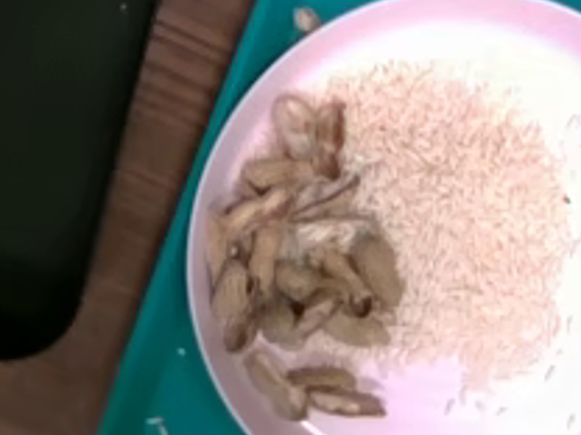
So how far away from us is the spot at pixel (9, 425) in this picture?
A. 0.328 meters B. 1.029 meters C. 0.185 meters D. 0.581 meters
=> A. 0.328 meters
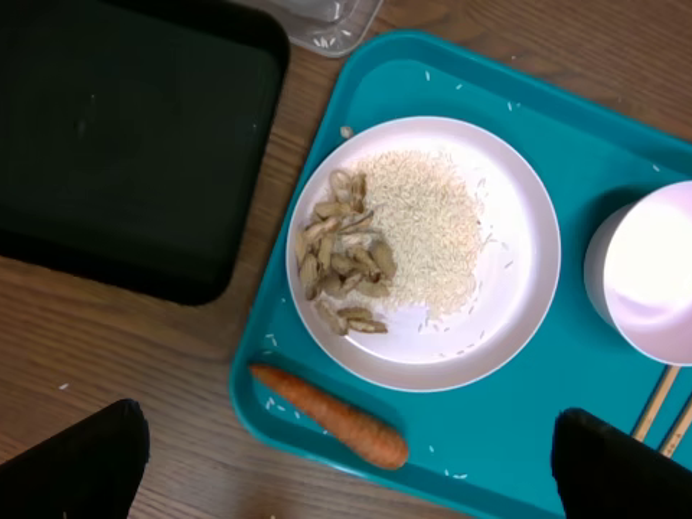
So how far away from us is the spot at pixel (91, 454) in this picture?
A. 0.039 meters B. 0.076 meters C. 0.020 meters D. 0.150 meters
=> B. 0.076 meters
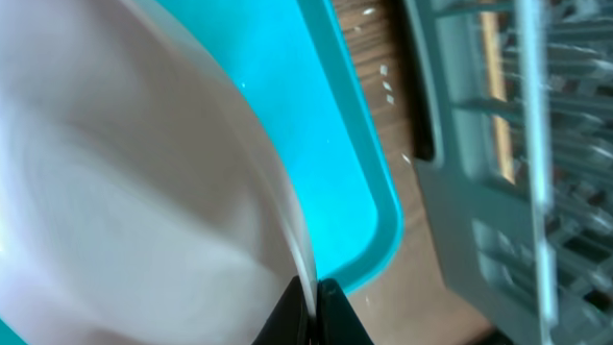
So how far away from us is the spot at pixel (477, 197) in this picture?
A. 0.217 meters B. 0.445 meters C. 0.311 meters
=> A. 0.217 meters
